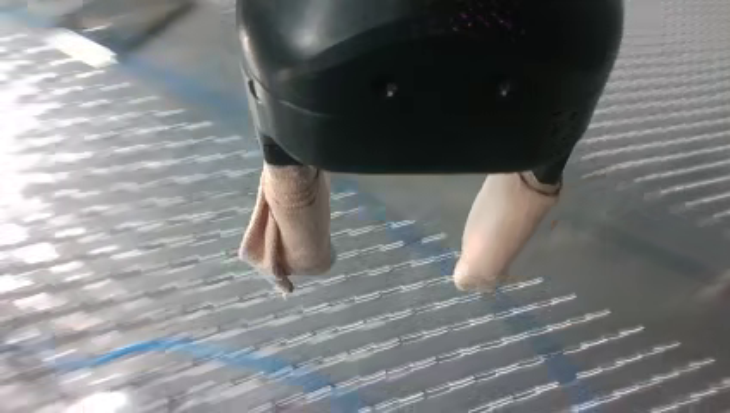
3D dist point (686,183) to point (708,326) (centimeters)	12.9
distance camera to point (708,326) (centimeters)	31.5
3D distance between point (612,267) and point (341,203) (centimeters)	17.4
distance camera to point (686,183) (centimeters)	39.8
